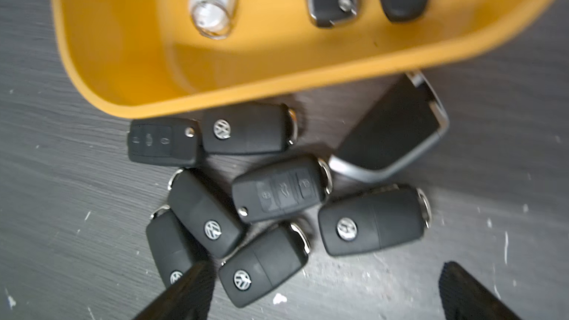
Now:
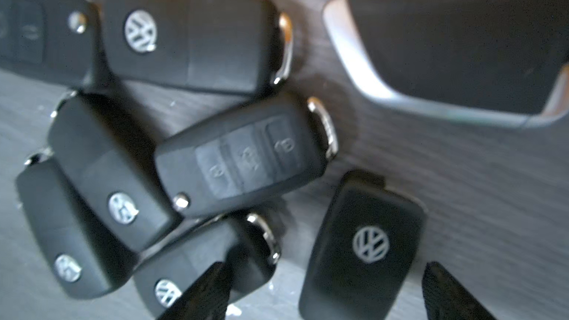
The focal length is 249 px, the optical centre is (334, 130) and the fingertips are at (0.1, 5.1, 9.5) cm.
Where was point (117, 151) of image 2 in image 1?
[208, 197]
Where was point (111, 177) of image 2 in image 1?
[206, 212]
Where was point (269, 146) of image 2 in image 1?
[296, 183]
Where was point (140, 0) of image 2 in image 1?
[220, 115]
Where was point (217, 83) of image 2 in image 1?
[261, 148]
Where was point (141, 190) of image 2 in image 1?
[223, 217]
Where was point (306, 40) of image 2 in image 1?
[304, 117]
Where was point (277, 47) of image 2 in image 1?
[289, 125]
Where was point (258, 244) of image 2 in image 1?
[296, 241]
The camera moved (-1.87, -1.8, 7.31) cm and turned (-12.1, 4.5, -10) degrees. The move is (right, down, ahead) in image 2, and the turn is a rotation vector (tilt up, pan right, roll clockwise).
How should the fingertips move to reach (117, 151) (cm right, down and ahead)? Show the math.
Same point in image 1: (208, 197)
Lens distortion: small
Corrected for the turn = (208, 197) rotated by (12.1, -4.5, 10) degrees = (180, 120)
Parallax in x = 180 - 117 = 63 px
Pixels from centre = 180 - 334 = -154 px
Depth = (focal length * move right - pixels from centre * move ahead) / parallax = (249 * (-1.87) - (-154) * 7.31) / 63 = (-465.63 - (-1125.74)) / 63 = 660.11 / 63 = 10.5 cm
Right of the camera = (x - centre x) * depth / focal length = (117 - 334) * 10.5 / 249 = -9.2 cm
Down from the camera = (y - centre y) * depth / focal length = (151 - 130) * 10.5 / 249 = 0.9 cm
From the fingertips = (right, down, depth) - fingertips = (-9.2, 0.9, 10.5) - (0.1, 5.1, 9.5) = (-9.3, -4.2, 1.0) cm
Would closing now pinch that exact spot? no
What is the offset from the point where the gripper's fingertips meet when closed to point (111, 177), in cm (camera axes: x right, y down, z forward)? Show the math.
Same point in image 1: (206, 212)
Lens distortion: small
Corrected for the turn = (206, 212) rotated by (12.1, -4.5, 10) degrees = (178, 134)
Parallax in x = 178 - 111 = 67 px
Pixels from centre = 178 - 334 = -156 px
Depth = (focal length * move right - pixels from centre * move ahead) / parallax = (249 * (-1.87) - (-156) * 7.31) / 67 = (-465.63 - (-1140.36)) / 67 = 674.73 / 67 = 10.1 cm
Right of the camera ≈ -9.0 cm
Down from the camera ≈ 1.7 cm
From the fingertips = (right, down, depth) - fingertips = (-9.0, 1.7, 10.1) - (0.1, 5.1, 9.5) = (-9.1, -3.4, 0.6) cm
Would closing now pinch that exact spot? no
